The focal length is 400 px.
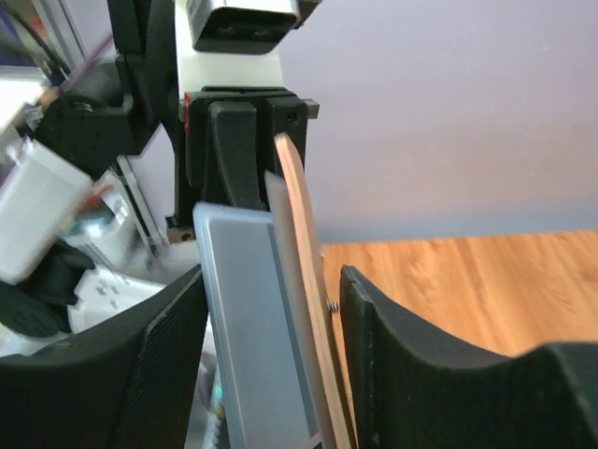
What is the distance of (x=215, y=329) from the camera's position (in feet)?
0.392

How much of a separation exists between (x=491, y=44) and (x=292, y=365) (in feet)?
1.955

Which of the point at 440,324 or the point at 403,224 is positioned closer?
the point at 440,324

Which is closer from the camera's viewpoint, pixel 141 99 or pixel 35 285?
pixel 141 99

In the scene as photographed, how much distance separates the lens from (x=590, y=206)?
730 mm

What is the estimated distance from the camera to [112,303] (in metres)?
0.427

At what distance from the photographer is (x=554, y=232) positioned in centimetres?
71.5

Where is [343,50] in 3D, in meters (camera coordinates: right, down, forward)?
(0.063, -0.248, 0.573)

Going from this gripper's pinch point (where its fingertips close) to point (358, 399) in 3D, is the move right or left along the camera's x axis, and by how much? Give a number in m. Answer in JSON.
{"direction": "right", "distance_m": 0.024}

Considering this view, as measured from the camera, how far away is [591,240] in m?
0.687

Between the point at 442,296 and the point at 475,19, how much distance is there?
15.83 inches

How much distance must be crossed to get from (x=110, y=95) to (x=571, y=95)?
0.645m

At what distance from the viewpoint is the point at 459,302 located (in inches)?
24.63

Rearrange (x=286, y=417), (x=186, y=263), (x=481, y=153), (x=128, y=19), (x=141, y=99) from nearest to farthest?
(x=286, y=417) → (x=128, y=19) → (x=141, y=99) → (x=481, y=153) → (x=186, y=263)

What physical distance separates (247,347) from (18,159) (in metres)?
0.288

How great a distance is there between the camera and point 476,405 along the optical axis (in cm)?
4.7

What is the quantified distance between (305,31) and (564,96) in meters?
0.405

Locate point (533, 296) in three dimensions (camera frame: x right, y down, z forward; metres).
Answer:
(0.358, 0.109, 0.618)

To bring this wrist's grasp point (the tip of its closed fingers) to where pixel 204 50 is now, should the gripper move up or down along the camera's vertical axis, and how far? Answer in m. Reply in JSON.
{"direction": "up", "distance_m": 0.106}

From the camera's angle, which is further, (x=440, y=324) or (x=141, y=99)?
(x=440, y=324)

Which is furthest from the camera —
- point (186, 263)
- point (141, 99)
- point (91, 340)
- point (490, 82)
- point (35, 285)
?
point (186, 263)

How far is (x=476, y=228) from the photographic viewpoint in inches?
30.22

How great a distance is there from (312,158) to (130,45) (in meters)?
0.453

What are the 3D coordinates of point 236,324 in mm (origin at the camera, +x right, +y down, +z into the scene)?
(-19, 30, 121)

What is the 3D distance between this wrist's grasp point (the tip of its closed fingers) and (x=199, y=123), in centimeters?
9.1

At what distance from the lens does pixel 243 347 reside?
120 millimetres

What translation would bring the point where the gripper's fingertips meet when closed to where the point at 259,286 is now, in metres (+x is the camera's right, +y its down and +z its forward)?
(-0.004, 0.001, -0.022)
